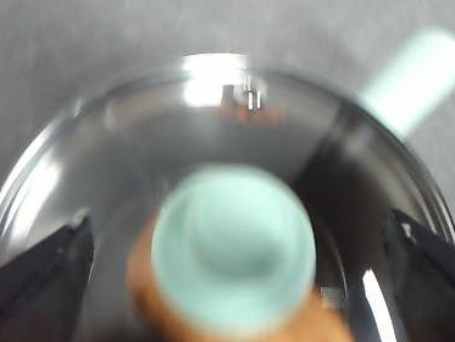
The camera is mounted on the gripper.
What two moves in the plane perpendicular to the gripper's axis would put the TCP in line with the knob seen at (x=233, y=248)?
Left: 0.3 cm, then down: 1.6 cm.

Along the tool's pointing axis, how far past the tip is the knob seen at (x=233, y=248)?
~1.6 cm.

